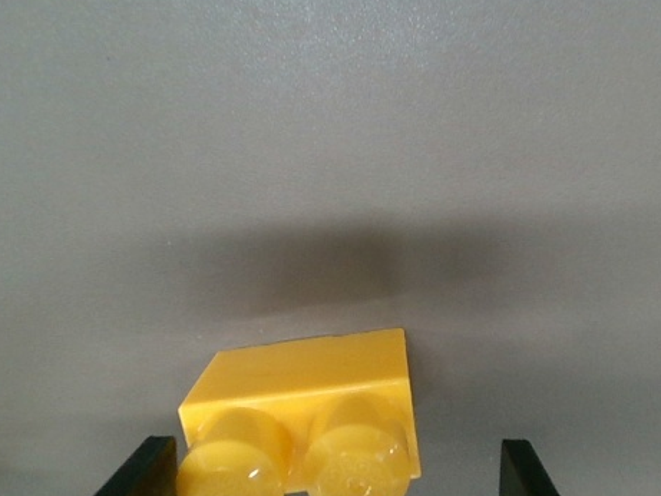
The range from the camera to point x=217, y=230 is 17.6 centimeters.
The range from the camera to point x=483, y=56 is 15.8 centimeters.
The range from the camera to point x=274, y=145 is 16.9 centimeters.
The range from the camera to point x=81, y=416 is 19.4 centimeters.
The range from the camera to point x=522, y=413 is 18.2 centimeters.
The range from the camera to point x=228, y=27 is 16.2 centimeters.
